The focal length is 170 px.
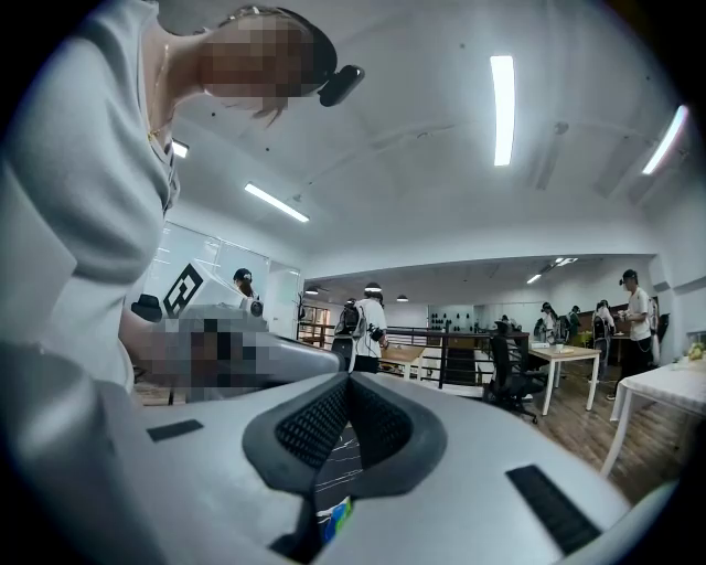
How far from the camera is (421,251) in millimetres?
2595

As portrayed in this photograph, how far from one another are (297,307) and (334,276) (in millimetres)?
1170

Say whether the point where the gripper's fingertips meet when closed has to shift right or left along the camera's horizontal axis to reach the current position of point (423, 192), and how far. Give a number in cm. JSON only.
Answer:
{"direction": "right", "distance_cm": 113.8}

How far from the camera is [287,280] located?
399.5 centimetres

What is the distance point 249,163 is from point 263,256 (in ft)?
6.169

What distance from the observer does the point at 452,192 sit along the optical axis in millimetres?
2197

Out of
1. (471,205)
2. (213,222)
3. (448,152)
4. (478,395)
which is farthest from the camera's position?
(213,222)

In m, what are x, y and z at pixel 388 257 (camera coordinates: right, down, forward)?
(0.656, -0.576, 2.920)

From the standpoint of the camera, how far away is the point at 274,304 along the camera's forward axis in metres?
3.908

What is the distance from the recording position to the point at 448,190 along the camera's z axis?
7.153 ft

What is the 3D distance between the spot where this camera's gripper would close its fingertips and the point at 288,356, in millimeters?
38

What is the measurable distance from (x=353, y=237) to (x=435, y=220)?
159.8cm

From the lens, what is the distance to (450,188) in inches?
84.14

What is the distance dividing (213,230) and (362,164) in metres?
2.932

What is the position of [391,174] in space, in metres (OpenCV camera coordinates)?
(0.572, -1.696, 2.143)

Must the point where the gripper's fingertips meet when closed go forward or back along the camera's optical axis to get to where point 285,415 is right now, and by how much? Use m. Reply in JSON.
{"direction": "back", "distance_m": 0.047}

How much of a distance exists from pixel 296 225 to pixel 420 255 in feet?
8.440

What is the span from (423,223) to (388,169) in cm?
105.6

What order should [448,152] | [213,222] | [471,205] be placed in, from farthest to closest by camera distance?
[213,222] → [471,205] → [448,152]

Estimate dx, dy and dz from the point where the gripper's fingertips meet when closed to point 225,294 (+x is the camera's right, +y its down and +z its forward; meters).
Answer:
(-0.114, -0.049, 0.031)

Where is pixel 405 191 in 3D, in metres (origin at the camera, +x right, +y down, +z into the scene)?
(0.848, -1.572, 2.373)

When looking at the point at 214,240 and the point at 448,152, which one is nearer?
the point at 448,152

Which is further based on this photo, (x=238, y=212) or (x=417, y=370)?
(x=238, y=212)

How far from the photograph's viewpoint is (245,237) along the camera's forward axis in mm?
3052

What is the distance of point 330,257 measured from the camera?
3655 mm

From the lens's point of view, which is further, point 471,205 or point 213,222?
point 213,222

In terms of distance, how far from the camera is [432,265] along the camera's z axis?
2.545 meters
